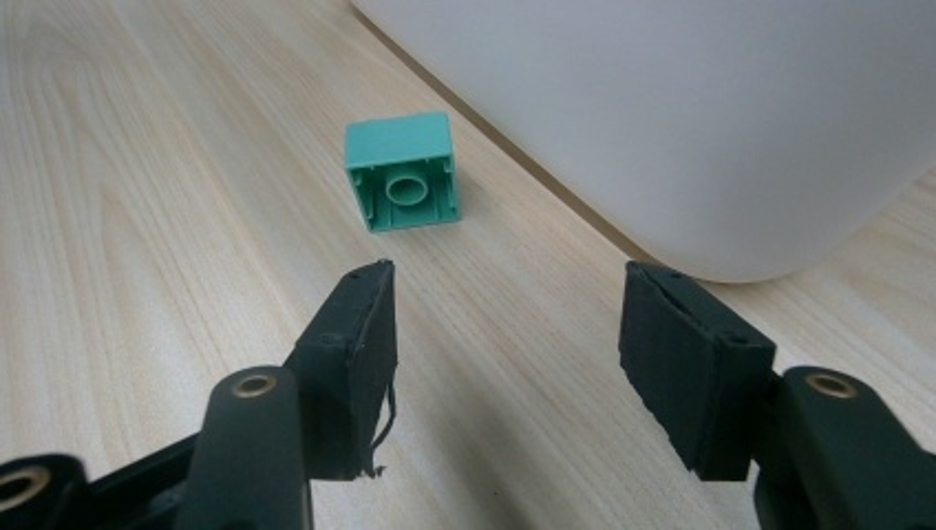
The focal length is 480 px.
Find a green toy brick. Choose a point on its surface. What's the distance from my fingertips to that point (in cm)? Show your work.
Where the fingertips would meet: at (505, 292), depth ≈ 11.2 cm
Green toy brick: at (398, 149), depth ≈ 14.0 cm
Forward = object depth − fingertip depth = 14.0 − 11.2 = 2.8 cm
Right of the fingertips ≈ -2.9 cm
Down from the fingertips ≈ -4.0 cm
Straight-line distance = √(forward² + right² + down²) = √(2.8² + (-2.9)² + (-4.0)²) = 5.7 cm
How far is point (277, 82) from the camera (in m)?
0.213
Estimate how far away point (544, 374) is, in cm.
13.3
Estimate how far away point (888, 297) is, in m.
0.139
